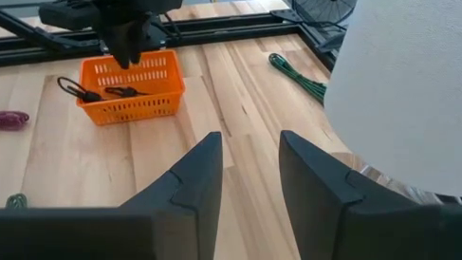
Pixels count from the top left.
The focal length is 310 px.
How deep is the white lamp at pixel [428, 98] relative to the fingertips, in the gripper's pointing direction, in inches? Digits only.
3.0
What's the sideways correction so the jaws line up with the white lamp at pixel [428, 98], in inches? Digits only. Count right as positive.
4.5
